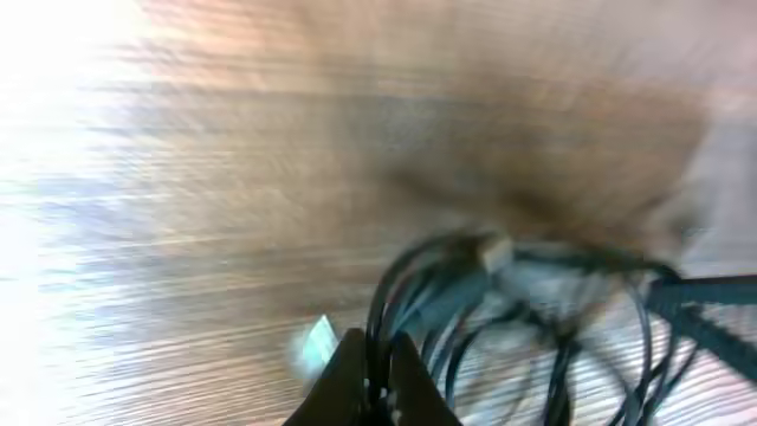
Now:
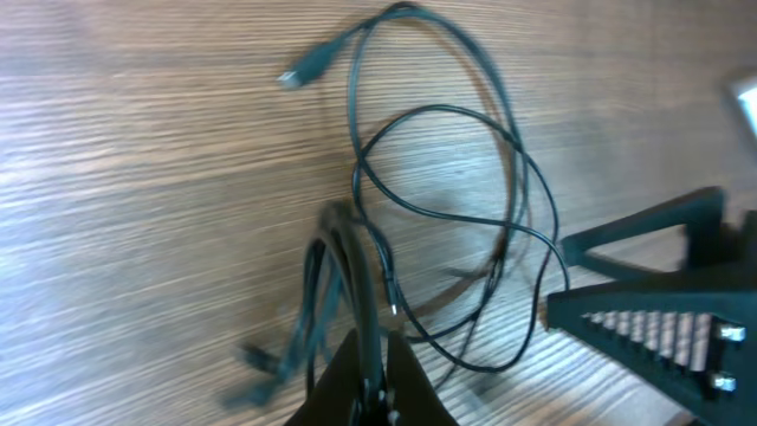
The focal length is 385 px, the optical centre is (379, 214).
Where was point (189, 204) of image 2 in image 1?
[245, 127]
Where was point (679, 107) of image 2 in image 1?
out of view
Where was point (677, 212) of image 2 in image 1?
moved
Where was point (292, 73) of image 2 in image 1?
out of view
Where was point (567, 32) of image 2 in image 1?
out of view
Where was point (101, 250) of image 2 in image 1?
[98, 170]
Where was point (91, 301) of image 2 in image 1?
[75, 244]
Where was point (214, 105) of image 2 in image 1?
out of view
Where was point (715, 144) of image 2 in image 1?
out of view
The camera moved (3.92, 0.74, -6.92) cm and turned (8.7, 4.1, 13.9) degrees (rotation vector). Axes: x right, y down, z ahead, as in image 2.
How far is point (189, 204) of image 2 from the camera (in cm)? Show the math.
Same point in image 1: (245, 127)
Lens distortion: small
Without the rotation = (245, 127) rotated by (-8.7, -4.1, -13.9) degrees = (206, 223)
Parallax in y = 223 - 204 = 19 px
Pixels from centre = 223 - 214 = 9 px
Depth = (focal length * move down - pixels from centre * move ahead) / parallax = (385 * 0.74 - 9 * (-6.92)) / 19 = (284.9 - (-62.28)) / 19 = 347.18 / 19 = 18.3 cm
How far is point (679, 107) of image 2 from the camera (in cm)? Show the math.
Same point in image 1: out of view, so can't triangulate
Estimated depth ~ 38.5 cm
